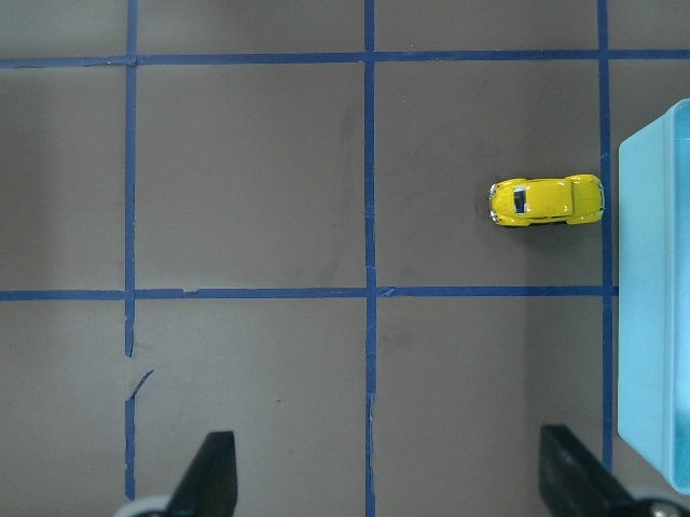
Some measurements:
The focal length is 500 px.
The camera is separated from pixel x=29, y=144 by 51.2 centimetres.
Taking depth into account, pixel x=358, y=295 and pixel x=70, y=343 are 30.1 centimetres apart.
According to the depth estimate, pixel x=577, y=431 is 50.6 centimetres from the camera.
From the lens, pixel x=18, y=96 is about 51.2 centimetres away.
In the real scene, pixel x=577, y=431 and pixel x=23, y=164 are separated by 63.2 centimetres, point to point.
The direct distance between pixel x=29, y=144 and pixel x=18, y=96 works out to 5.2 centimetres.
